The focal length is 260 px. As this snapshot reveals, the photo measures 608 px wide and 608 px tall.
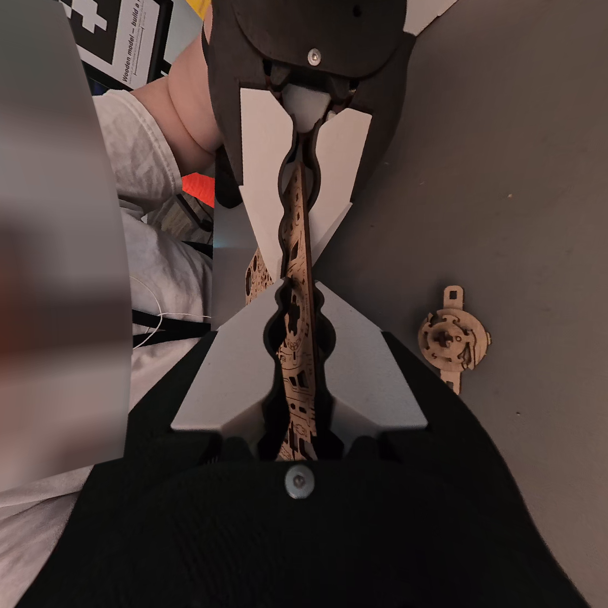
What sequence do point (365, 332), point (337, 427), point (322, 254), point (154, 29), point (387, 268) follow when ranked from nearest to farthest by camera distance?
point (337, 427) < point (365, 332) < point (387, 268) < point (322, 254) < point (154, 29)

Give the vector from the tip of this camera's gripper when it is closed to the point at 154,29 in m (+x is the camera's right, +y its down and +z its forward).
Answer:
(-0.360, -0.649, 0.462)

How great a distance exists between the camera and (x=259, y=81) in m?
0.11

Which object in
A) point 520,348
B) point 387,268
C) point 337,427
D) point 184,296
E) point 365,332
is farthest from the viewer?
point 184,296

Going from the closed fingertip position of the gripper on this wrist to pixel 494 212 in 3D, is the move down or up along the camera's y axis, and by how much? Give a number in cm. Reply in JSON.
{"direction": "up", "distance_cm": 3.3}

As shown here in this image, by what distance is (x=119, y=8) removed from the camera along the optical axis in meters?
0.57

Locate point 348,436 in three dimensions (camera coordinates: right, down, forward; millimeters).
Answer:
(12, 36, 70)

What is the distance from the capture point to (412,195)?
0.535 feet

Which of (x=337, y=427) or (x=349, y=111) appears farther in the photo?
(x=349, y=111)

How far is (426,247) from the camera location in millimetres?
152

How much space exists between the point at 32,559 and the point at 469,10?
1.581ft

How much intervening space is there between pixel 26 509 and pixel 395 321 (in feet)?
1.12

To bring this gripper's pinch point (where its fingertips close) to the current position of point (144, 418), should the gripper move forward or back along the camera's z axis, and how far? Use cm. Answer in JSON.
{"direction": "back", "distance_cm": 8.7}

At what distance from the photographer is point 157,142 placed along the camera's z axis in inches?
12.07

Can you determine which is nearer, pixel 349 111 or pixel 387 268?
pixel 349 111

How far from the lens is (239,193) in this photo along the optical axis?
0.32 m

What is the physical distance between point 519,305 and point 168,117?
39.6cm

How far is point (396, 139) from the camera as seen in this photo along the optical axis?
176mm

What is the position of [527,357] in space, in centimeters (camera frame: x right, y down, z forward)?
(10.0, 2.4, 11.4)

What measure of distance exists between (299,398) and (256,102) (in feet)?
0.47

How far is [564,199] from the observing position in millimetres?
111

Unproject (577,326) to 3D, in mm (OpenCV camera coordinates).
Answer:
(112, 9, 104)

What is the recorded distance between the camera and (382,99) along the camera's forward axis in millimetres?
122

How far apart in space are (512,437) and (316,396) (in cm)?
10.1

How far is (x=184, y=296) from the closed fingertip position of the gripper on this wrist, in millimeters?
245

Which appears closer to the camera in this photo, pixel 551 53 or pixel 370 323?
pixel 370 323

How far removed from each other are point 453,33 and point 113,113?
0.33 metres
